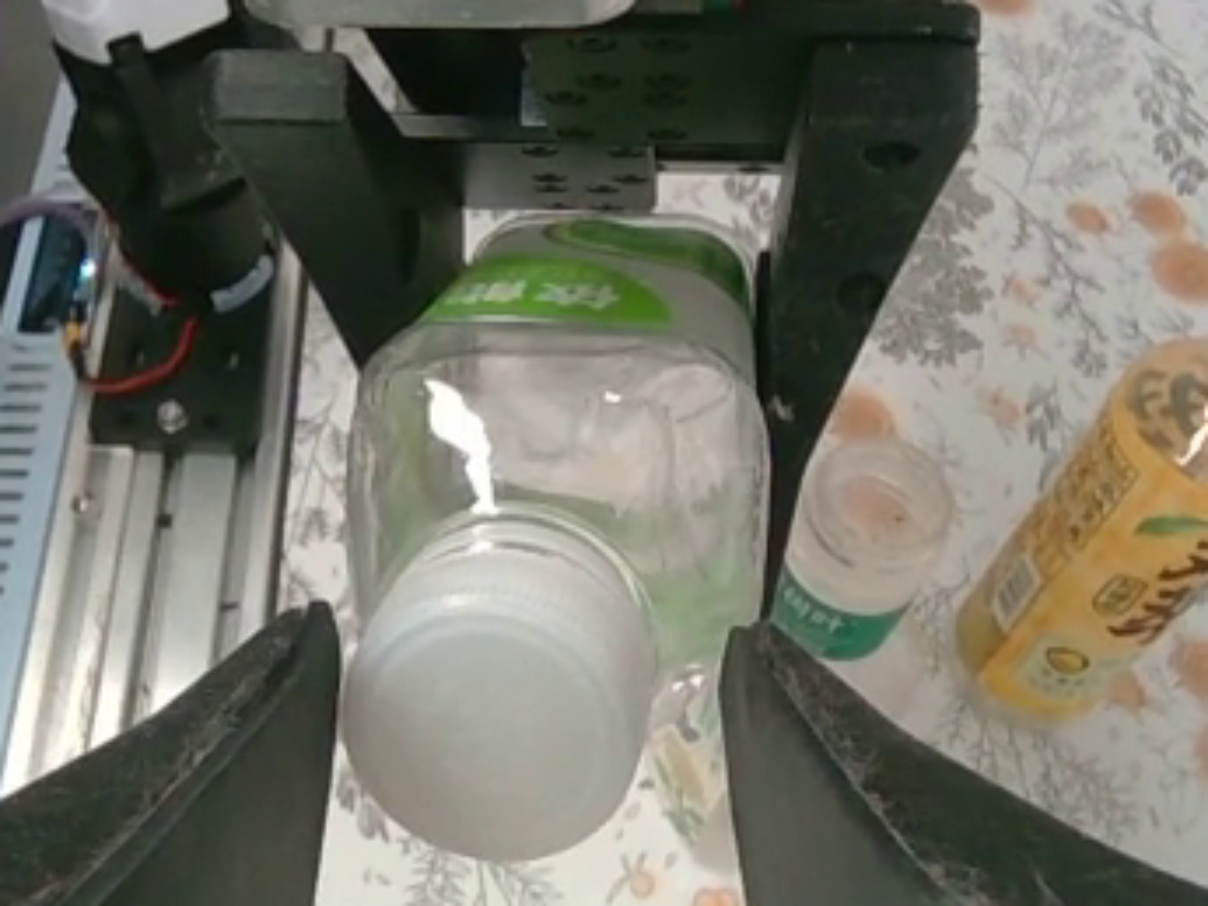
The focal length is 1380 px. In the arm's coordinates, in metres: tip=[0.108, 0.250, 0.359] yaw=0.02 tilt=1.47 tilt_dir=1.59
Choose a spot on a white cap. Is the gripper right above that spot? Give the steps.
White cap: at (502, 669)
Going straight down, the gripper lands at: (526, 647)
Error right in the picture ~ -0.002 m
Error up in the picture ~ -0.005 m
Picture right, in the arm's axes = (cos(yaw), sin(yaw)) = (cos(0.02), sin(0.02)) = (1.000, 0.020)
Picture up, in the arm's axes = (-sin(yaw), cos(yaw)) = (-0.020, 1.000)
Move = error right * picture right + error up * picture up = -0.002 * (1.000, 0.020) + (-0.005) * (-0.020, 1.000) = (-0.002, -0.005) m
Target = tip + move = (0.108, 0.250) + (-0.002, -0.005) = (0.106, 0.245) m
Length of the move = sqrt((-0.002)**2 + (-0.005)**2) = 0.005 m
Lined up (within 0.02 m)? 0.005 < 0.02, so yes
